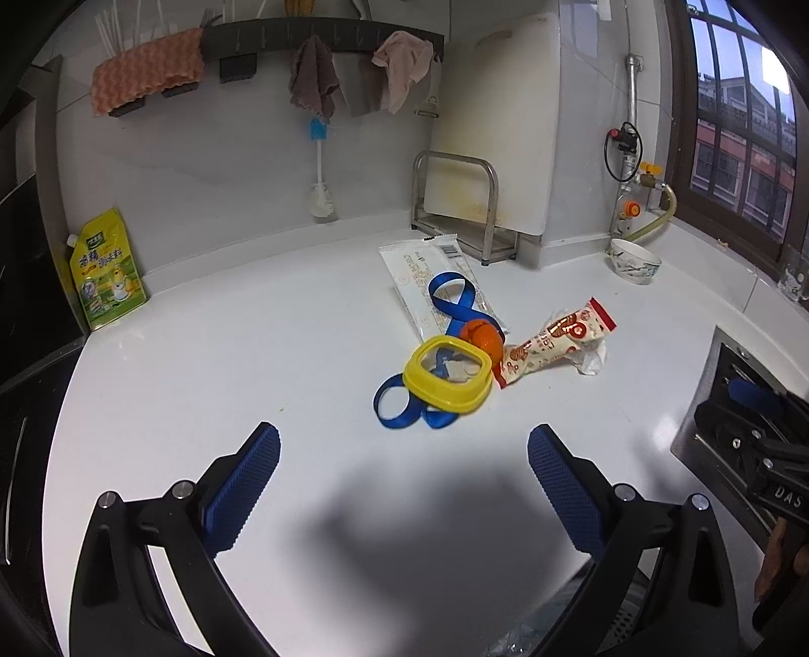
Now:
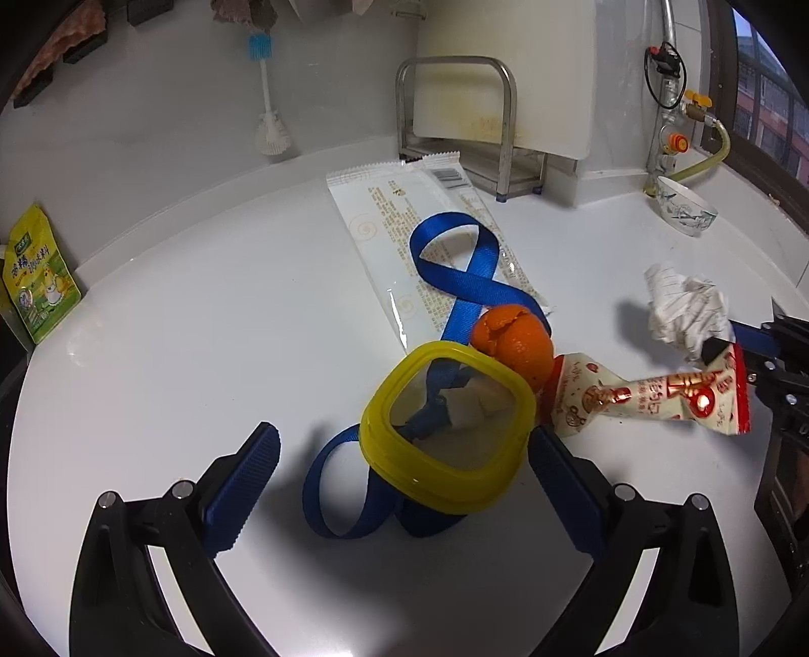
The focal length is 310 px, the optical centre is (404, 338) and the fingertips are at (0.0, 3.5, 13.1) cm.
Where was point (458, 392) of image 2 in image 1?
[452, 363]
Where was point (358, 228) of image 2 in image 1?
[399, 278]
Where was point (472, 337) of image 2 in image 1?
[459, 336]
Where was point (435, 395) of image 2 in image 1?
[440, 363]
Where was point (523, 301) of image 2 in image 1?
[487, 319]
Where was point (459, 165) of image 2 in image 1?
[456, 242]
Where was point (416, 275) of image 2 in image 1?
[431, 304]
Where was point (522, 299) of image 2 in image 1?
[487, 318]
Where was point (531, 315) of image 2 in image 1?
[490, 324]
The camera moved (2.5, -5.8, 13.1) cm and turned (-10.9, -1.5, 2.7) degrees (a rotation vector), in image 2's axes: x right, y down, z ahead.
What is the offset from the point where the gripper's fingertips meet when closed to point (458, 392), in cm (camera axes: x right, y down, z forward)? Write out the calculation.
Match in image 1: (452, 363)
Lens distortion: small
Without the rotation = (452, 363) rotated by (10.9, 1.5, -2.7) degrees = (460, 301)
Shift in y = 301 - 392 = -91 px
Pixels from centre = 301 - 338 = -37 px
Depth = (focal length × move down - pixels from centre × move ahead) / shift = (310 × (-5.8) - (-37) × 13.1) / (-91) = (-1798 - (-484.7)) / (-91) = -1313.3 / (-91) = 14.4 cm
Right of the camera = (x - centre x) × depth / focal length = (458 - 404) × 14.4 / 310 = 2.5 cm
Down from the camera = (y - centre y) × depth / focal length = (392 - 338) × 14.4 / 310 = 2.5 cm
Offset = (right, down, depth) - fingertips = (2.5, 2.5, 14.4) - (0.0, 3.5, 13.1) = (2.5, -1.0, 1.3) cm
Between the fingers? no
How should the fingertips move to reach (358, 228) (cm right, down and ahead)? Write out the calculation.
Match in image 1: (399, 278)
Lens distortion: small
Without the rotation = (399, 278) rotated by (10.9, 1.5, -2.7) degrees = (403, 214)
Shift in x = 403 - 358 = 45 px
Pixels from centre = 403 - 404 = -1 px
Depth = (focal length × move right - pixels from centre × move ahead) / shift = (310 × 2.5 - (-1) × 13.1) / 45 = (775 - (-13.1)) / 45 = 788.1 / 45 = 17.5 cm
Right of the camera ≈ -2.7 cm
Down from the camera ≈ -6.6 cm
Offset = (right, down, depth) - fingertips = (-2.7, -6.6, 17.5) - (0.0, 3.5, 13.1) = (-2.7, -10.1, 4.4) cm
Between the fingers? no
